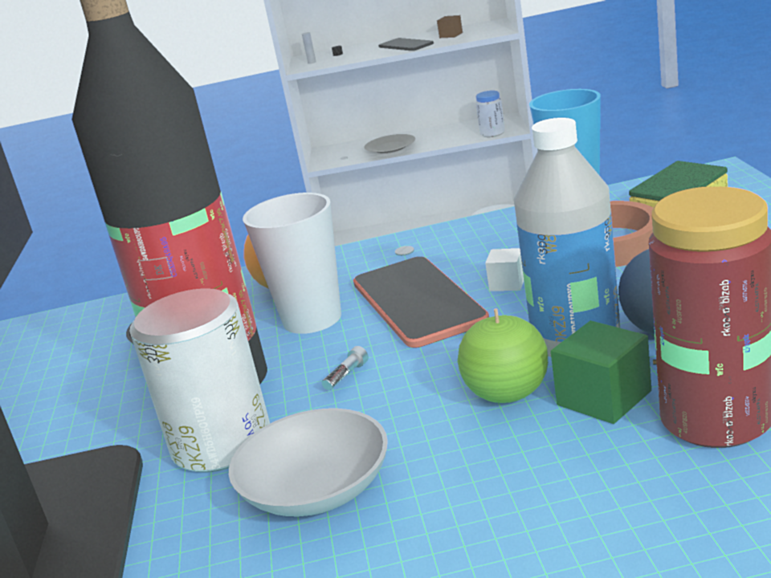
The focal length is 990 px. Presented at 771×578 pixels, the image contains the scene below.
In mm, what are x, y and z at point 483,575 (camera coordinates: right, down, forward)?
(55, 159, 546)

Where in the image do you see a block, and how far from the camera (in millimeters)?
[504, 270], 844 millimeters

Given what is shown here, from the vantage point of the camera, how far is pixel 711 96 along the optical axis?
11.617 feet

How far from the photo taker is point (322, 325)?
0.846 metres

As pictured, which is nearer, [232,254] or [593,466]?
[593,466]

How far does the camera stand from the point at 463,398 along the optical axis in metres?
0.712

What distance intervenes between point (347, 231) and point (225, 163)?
108.9cm

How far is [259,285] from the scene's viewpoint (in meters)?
0.955

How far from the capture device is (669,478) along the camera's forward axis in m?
0.592

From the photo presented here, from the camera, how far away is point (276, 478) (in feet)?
2.153

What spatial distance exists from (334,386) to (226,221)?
149 mm

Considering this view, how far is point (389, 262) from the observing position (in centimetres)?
95.1

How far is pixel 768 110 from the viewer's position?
3.303 m

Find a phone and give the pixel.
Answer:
(419,301)

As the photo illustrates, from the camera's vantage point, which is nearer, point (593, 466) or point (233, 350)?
point (593, 466)

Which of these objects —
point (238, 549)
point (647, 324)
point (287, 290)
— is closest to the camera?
point (238, 549)

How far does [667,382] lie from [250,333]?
0.323 m

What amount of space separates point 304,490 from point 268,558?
60mm

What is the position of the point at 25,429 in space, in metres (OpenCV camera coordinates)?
(-0.287, 0.112, 0.784)
